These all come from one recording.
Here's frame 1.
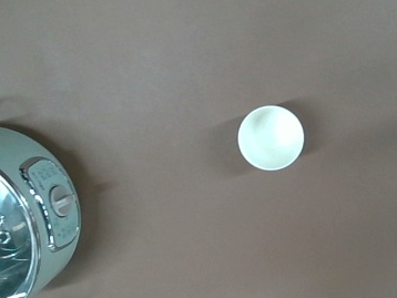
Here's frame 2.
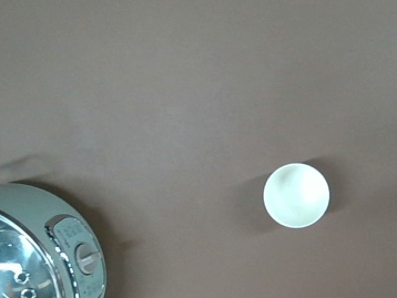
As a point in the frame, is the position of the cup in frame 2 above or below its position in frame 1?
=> below
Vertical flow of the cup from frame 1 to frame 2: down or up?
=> down
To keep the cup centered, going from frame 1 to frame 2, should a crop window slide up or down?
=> down
